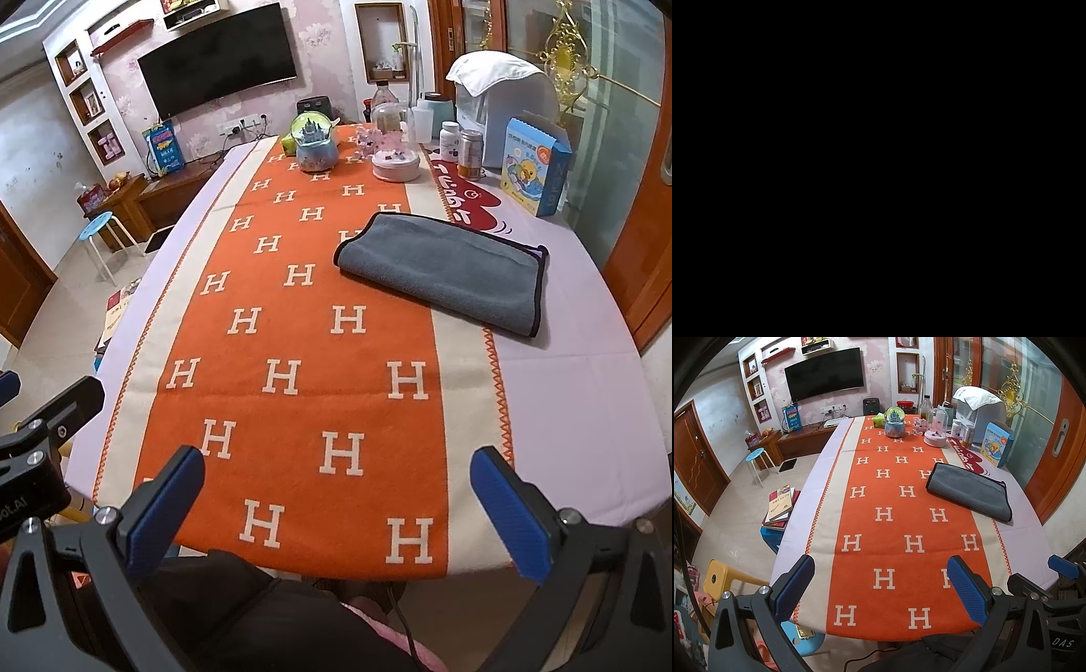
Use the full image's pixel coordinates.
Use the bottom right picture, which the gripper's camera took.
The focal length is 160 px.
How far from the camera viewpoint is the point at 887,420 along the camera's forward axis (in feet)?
2.143

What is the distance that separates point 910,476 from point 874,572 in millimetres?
336

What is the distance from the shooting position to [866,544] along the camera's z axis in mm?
371

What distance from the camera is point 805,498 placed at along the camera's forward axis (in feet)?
1.588

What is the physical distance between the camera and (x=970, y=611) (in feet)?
0.224

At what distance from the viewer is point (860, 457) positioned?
2.001 feet

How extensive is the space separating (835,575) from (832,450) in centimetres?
55.9

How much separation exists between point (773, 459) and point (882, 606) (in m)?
2.584

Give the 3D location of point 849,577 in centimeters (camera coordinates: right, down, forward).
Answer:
(-6.4, 14.3, 32.2)

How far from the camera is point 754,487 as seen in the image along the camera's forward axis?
1.826 meters

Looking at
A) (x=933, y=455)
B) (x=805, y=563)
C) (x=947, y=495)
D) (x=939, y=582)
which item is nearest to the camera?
(x=805, y=563)

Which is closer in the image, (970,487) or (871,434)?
(970,487)

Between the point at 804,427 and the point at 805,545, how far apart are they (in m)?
2.444

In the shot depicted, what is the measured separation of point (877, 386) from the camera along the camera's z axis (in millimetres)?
1686

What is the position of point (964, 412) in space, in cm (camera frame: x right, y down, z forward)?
(46.4, -54.1, 64.5)

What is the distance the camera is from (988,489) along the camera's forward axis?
17.65 inches

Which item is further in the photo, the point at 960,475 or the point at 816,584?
the point at 960,475
